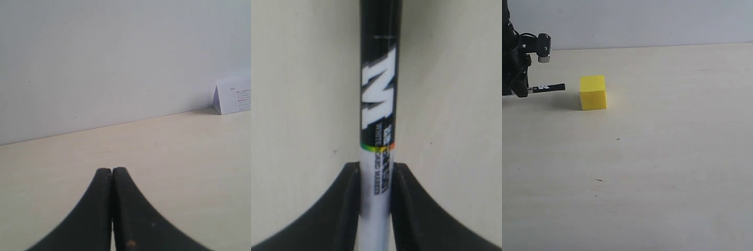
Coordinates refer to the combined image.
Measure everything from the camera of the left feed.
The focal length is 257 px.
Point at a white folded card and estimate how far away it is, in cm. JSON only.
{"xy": [248, 94], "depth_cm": 64.5}
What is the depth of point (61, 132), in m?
0.702
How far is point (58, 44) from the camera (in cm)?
62.2
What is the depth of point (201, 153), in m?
0.492
